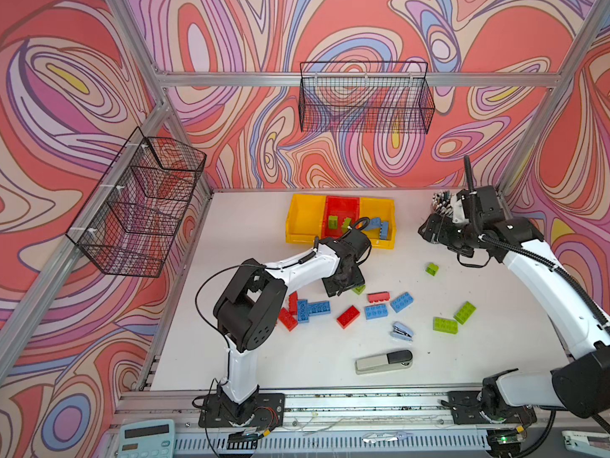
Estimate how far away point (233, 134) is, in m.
1.09
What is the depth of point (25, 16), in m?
0.56
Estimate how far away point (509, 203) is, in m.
1.25
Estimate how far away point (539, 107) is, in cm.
101.7
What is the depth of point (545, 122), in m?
1.03
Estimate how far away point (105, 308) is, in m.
0.73
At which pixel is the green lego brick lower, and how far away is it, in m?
(448, 326), 0.868 m
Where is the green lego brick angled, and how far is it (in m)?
(467, 310), 0.896 m
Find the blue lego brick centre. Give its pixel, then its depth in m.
(376, 311), 0.899 m
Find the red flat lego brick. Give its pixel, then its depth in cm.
(375, 297), 94.1 cm
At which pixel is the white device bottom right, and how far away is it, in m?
(581, 443), 0.683 m
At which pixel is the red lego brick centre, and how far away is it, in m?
(350, 314), 0.894 m
